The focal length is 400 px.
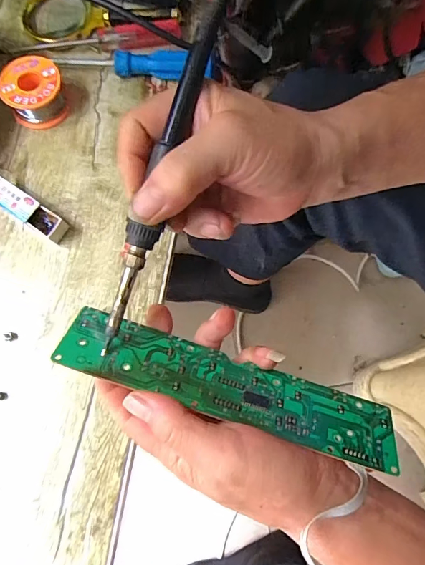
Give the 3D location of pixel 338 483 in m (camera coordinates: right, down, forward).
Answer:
(0.072, 0.114, 0.226)

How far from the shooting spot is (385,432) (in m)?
0.24

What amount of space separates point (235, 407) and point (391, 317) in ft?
2.22

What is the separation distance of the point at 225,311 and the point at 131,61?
0.863ft

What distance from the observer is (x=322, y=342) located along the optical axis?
80.3cm

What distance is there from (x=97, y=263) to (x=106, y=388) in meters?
0.13

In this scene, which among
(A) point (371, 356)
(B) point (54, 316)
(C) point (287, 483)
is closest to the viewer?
(C) point (287, 483)

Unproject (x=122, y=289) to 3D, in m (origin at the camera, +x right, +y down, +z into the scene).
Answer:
(-0.051, 0.004, 0.229)

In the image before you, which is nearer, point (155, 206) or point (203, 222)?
point (155, 206)

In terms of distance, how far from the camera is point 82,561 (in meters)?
0.27

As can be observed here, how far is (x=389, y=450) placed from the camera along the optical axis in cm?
23.6

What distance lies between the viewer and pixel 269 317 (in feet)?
2.65

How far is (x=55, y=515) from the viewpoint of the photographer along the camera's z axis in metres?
0.28

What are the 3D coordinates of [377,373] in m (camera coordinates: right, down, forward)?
(0.295, 0.164, 0.723)

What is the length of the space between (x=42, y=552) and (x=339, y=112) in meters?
0.35

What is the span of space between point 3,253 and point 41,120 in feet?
0.43

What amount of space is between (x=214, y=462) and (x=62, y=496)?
0.494ft

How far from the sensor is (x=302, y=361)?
78.9 cm

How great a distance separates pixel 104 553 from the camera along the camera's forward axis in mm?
272

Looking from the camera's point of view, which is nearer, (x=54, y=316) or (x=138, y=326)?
(x=138, y=326)

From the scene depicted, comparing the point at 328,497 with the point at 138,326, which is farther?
the point at 138,326

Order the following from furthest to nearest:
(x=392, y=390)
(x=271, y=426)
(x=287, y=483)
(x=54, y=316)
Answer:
(x=392, y=390) > (x=54, y=316) > (x=271, y=426) > (x=287, y=483)

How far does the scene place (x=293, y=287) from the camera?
0.81m
